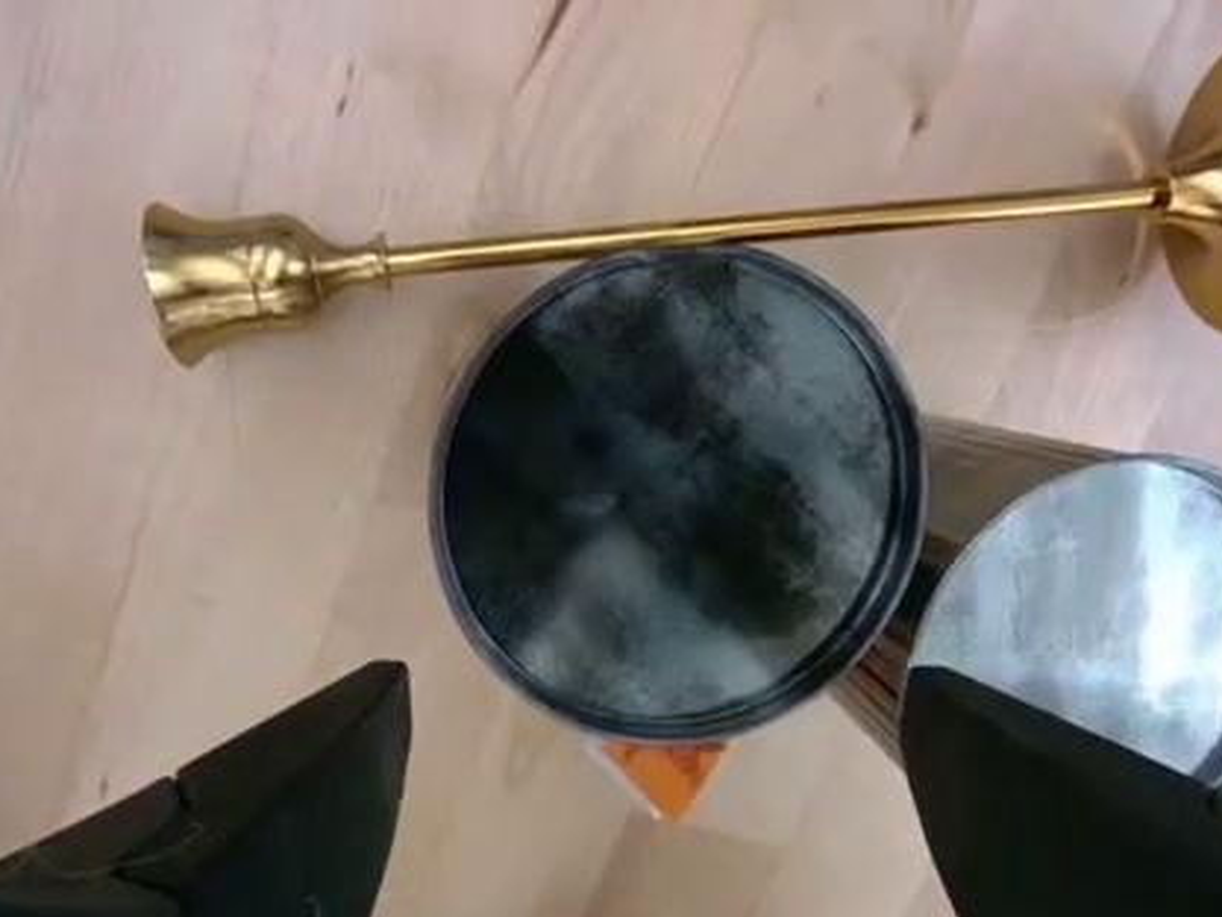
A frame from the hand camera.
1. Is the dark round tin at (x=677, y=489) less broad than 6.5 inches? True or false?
true
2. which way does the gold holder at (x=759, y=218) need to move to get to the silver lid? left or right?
right
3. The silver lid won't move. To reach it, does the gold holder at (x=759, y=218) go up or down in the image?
down
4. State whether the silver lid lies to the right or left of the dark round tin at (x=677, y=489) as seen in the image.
right
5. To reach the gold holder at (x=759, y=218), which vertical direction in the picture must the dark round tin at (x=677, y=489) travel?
up
